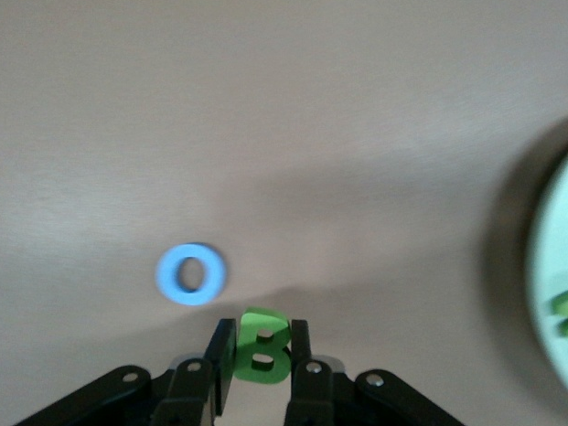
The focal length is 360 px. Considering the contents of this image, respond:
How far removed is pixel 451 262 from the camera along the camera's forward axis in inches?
7.70

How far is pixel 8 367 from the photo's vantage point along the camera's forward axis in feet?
0.598

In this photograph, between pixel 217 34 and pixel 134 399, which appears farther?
pixel 217 34

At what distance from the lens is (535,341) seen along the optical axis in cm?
20.0

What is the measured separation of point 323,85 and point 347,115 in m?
0.020

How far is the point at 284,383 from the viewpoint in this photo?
0.628 ft

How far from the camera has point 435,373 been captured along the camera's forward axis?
7.74 inches

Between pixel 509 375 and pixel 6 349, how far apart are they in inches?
10.79

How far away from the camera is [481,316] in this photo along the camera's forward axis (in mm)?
197

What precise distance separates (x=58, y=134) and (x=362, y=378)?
0.182 m

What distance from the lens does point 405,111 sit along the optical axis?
0.192m

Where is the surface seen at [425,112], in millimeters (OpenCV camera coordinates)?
(77, -55, 193)

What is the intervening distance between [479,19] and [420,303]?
0.159 m

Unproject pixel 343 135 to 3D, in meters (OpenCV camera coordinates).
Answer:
(0.032, -0.041, 0.190)

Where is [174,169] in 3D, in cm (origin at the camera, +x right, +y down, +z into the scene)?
(-5.7, -2.3, 18.5)

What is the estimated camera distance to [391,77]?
19.1cm

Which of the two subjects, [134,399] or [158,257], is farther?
[158,257]

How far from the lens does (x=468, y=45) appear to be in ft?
0.634

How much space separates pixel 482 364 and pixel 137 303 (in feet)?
0.636

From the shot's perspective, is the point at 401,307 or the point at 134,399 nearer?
the point at 134,399

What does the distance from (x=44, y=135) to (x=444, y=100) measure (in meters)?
0.212
